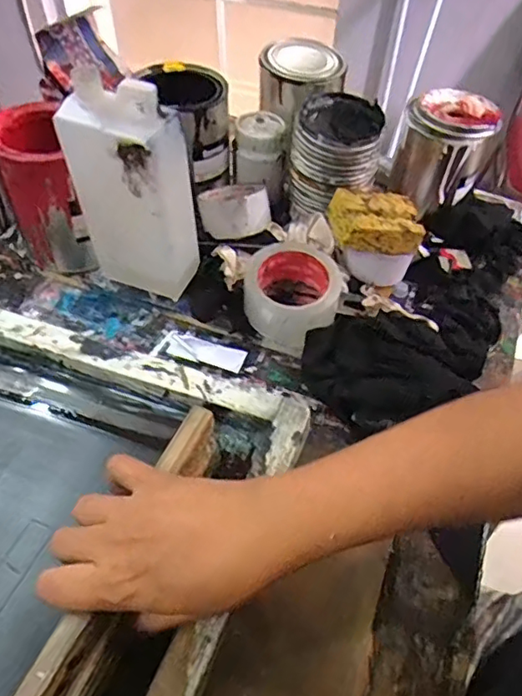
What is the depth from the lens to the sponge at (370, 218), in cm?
62.8
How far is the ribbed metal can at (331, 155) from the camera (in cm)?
67.4
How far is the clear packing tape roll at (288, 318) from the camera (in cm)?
60.7
